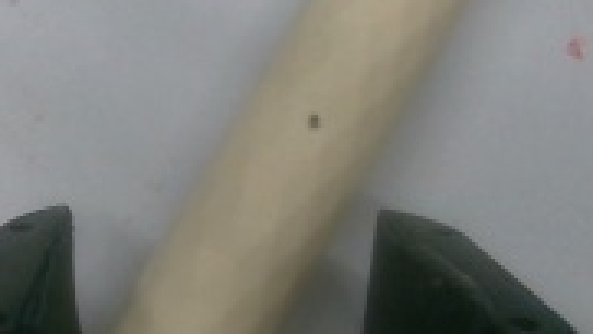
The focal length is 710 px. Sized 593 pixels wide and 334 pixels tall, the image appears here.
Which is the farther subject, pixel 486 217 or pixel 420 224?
pixel 486 217

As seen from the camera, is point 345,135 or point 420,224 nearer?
point 420,224

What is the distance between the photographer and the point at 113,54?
12.7 cm

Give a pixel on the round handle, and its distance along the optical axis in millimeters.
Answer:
[325,129], 115 millimeters

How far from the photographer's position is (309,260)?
10.9 centimetres

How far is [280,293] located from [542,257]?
0.046 metres

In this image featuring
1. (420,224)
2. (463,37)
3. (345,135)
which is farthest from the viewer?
(463,37)

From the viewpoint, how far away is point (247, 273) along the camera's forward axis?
104mm

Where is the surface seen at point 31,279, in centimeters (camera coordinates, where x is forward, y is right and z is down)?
(7.4, -2.9, 1.2)

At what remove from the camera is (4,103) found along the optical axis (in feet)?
0.394

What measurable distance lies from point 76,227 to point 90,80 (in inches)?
1.09

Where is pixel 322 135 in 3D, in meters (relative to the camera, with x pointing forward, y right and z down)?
(0.114, 0.004, -0.005)

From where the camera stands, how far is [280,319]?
0.108 m

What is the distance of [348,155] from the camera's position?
116mm

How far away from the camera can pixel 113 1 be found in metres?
0.131

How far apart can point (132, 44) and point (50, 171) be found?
0.093 feet

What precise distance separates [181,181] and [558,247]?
0.206 ft

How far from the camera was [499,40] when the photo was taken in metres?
0.140
